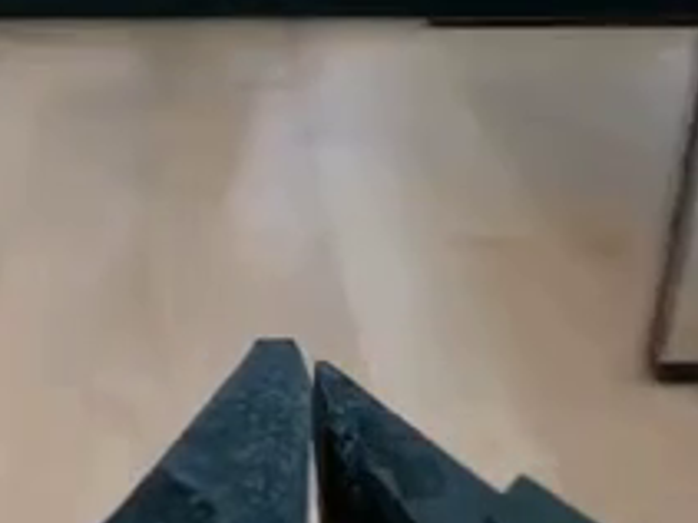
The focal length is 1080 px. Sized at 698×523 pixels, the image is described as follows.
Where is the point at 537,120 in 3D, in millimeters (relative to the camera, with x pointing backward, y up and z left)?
(-590, 76, -98)

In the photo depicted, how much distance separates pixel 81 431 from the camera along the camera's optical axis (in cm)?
34.0

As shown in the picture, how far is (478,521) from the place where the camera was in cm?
7.1

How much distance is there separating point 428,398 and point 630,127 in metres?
0.277

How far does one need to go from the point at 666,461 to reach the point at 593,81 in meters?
0.344

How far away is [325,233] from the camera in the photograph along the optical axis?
46.8cm

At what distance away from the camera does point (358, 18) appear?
0.735 m

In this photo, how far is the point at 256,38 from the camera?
27.22 inches

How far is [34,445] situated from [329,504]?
262mm

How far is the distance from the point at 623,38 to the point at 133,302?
1.438 ft

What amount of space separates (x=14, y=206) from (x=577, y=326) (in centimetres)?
24.4

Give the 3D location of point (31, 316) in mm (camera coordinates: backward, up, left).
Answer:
(-394, -21, 120)

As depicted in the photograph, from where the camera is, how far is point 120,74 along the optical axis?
61.9 cm

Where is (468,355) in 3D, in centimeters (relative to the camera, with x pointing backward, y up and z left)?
(-39.6, -3.3, -4.0)

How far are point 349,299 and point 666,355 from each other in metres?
0.115

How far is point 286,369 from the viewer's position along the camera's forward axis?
99mm

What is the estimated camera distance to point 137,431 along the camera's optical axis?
34.3 centimetres

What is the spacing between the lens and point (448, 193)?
50.7 cm
